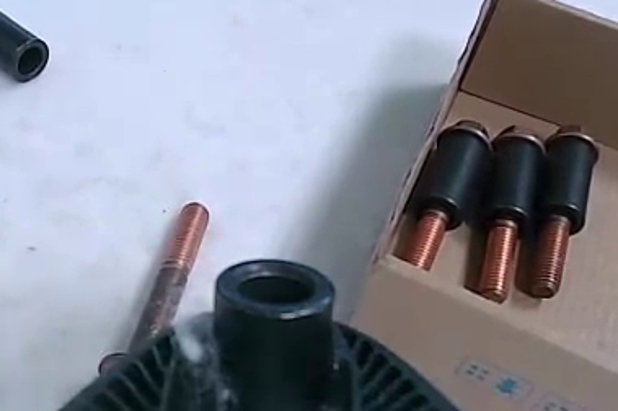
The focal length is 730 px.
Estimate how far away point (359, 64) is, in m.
0.293
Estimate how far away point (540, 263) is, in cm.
23.3
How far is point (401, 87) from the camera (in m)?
0.288
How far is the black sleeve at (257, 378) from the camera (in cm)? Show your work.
Physical size ≈ 1.9 cm
Opposite edges: (218, 375), (330, 385)
Size in pixels = √((330 - 218)² + (385 - 375)²) = 112 px
Distance from the camera = focal length × physical size / size in pixels = 730 × 1.9 / 112 = 12.4 cm
